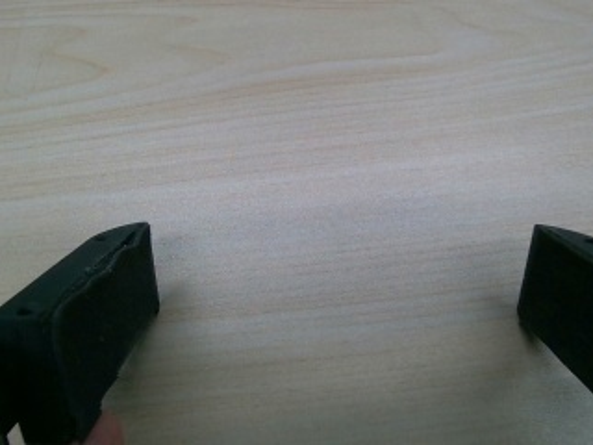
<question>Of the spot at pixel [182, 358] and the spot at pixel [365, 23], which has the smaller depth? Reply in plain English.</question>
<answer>Between the spot at pixel [182, 358] and the spot at pixel [365, 23], the one more in the foreground is the spot at pixel [182, 358].</answer>
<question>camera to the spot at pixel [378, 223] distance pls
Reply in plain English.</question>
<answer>From where the picture was taken, the spot at pixel [378, 223] is about 4.4 inches away.</answer>
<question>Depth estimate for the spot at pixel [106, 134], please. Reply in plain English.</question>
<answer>The spot at pixel [106, 134] sits 5.0 inches from the camera.</answer>
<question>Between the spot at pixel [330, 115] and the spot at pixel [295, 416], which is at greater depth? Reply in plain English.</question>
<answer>Between the spot at pixel [295, 416] and the spot at pixel [330, 115], the one that lies farther from the camera is the spot at pixel [330, 115].</answer>
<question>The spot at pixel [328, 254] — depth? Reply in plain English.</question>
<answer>Looking through the camera, the spot at pixel [328, 254] is about 4.3 inches away.</answer>
